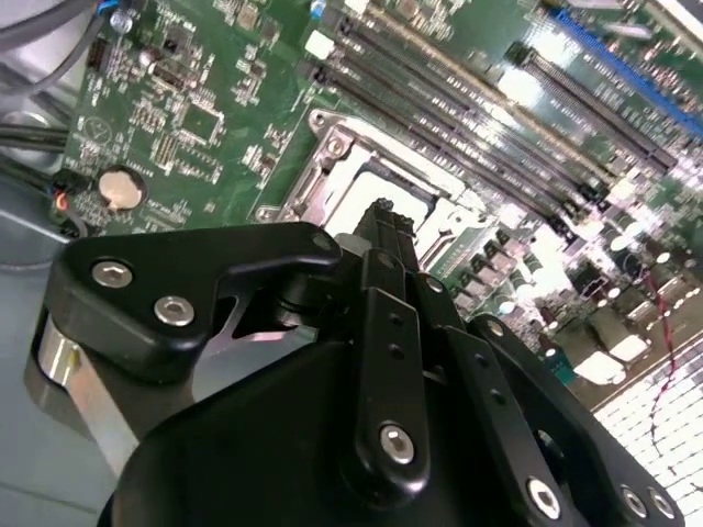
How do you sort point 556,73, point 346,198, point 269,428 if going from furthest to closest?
1. point 346,198
2. point 556,73
3. point 269,428

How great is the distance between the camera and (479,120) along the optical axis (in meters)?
0.191

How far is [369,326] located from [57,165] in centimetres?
21.9

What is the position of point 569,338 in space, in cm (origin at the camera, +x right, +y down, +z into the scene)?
(12.8, 4.5, 25.2)

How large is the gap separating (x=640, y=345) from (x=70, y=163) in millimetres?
304

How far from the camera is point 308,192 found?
208 millimetres

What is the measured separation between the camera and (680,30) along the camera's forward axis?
0.113 metres

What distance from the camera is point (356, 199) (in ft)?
0.681

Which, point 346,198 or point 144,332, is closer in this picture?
point 144,332

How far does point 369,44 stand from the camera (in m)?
0.174

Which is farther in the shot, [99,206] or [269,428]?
[99,206]

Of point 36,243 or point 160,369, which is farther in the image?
point 36,243

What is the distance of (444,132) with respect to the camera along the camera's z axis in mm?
195

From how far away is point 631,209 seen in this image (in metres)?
0.216

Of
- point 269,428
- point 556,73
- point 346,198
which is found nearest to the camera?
point 269,428

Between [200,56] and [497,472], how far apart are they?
18.6 cm

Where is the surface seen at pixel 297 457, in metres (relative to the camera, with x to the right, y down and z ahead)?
(-0.008, 0.028, 0.062)

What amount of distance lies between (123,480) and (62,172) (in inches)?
7.84

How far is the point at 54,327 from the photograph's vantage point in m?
0.072

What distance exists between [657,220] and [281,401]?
0.229 m

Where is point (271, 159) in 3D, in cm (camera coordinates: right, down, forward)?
(-3.7, -4.8, 20.5)

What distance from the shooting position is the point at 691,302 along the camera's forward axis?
22.3cm

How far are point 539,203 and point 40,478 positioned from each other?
233 millimetres
